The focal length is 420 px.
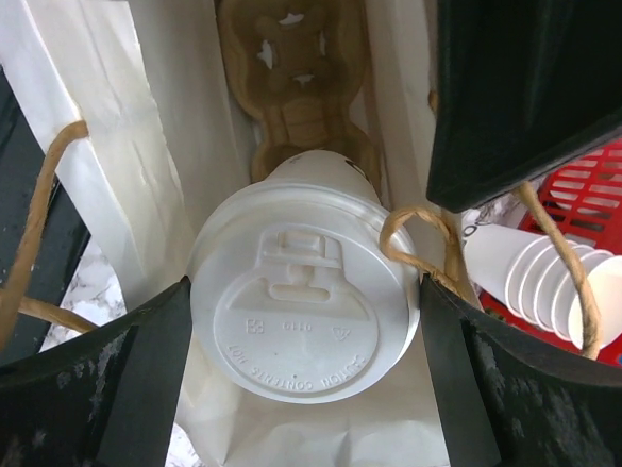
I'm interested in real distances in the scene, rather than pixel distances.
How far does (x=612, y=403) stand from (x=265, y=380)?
125 mm

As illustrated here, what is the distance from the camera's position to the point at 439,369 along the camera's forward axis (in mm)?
124

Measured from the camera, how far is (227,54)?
1.090 feet

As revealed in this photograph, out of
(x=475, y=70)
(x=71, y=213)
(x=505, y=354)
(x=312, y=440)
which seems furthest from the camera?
(x=71, y=213)

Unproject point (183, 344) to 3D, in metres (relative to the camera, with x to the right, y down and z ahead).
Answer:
(-0.041, 0.035, 0.135)

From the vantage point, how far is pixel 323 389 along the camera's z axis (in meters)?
0.157

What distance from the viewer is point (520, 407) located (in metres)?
0.072

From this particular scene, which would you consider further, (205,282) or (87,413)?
(205,282)

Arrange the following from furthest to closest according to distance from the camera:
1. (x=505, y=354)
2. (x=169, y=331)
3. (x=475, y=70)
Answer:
1. (x=169, y=331)
2. (x=475, y=70)
3. (x=505, y=354)

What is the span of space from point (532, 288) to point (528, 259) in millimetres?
29

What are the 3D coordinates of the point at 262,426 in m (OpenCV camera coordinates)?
(-0.021, 0.084, 0.181)

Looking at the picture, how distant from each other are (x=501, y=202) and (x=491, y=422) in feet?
1.570

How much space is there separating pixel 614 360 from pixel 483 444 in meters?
0.374

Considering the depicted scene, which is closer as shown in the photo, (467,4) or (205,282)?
(467,4)

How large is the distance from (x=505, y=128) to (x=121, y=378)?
0.107 metres

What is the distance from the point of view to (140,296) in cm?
15.3

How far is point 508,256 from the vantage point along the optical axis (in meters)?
0.408

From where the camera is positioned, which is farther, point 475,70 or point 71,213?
point 71,213

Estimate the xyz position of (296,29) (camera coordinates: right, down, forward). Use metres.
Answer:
(-0.012, -0.165, 0.336)

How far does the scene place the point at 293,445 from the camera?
177mm

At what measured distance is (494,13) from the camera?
93 mm

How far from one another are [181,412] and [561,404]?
0.488 feet

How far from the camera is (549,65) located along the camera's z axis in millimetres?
86
